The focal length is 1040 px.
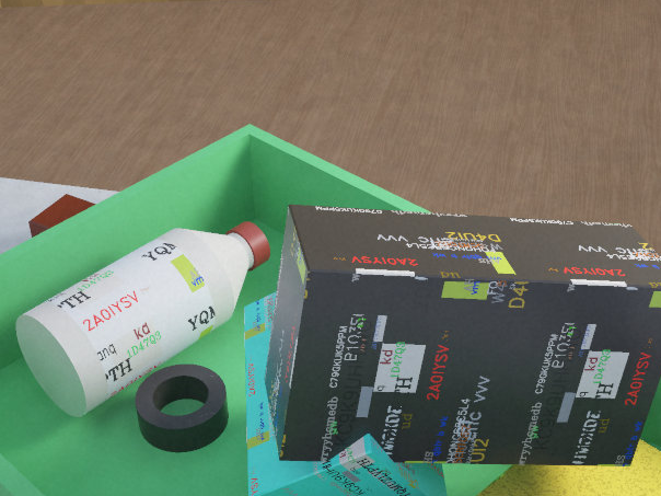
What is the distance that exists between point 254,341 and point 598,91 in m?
2.378

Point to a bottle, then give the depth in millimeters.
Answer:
[137,313], 592 millimeters

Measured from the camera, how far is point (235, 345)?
655 mm

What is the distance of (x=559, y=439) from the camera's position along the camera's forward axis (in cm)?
48.2

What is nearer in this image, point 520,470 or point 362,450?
point 362,450

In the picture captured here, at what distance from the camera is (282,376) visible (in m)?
0.464

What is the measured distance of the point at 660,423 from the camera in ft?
1.889

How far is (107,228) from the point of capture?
25.91 inches

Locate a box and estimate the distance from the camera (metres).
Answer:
(466,337), 0.447 metres

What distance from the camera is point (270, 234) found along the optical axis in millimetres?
748

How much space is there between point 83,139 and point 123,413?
2093mm

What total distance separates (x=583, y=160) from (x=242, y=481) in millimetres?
2051

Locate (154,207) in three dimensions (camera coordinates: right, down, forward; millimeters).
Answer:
(-115, -27, 682)

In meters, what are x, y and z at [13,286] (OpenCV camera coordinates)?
(-0.190, 0.023, 0.620)

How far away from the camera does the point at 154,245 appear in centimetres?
62.9

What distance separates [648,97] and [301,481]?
244.5 centimetres

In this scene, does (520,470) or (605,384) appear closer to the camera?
(605,384)

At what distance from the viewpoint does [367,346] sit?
44.1cm
